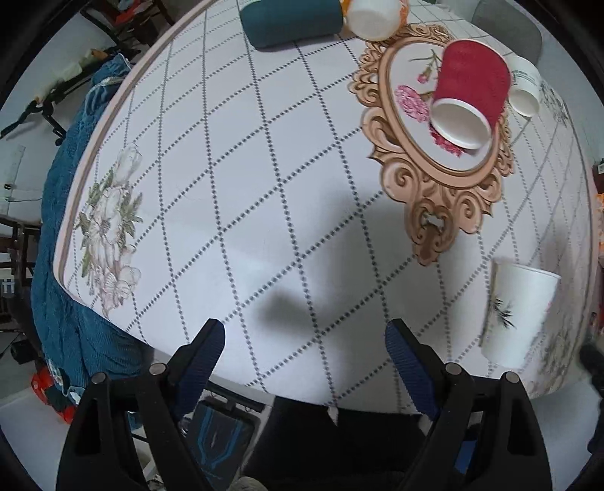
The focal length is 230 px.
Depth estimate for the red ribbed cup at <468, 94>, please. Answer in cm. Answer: About 12.6 centimetres
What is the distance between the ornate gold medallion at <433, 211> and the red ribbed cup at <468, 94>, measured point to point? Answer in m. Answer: About 0.119 metres
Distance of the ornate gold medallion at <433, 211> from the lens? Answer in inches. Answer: About 7.3 inches
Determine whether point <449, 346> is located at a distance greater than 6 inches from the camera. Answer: Yes
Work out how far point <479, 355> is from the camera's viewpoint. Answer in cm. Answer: About 17.8 centimetres
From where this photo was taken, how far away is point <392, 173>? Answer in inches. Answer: About 7.4 inches
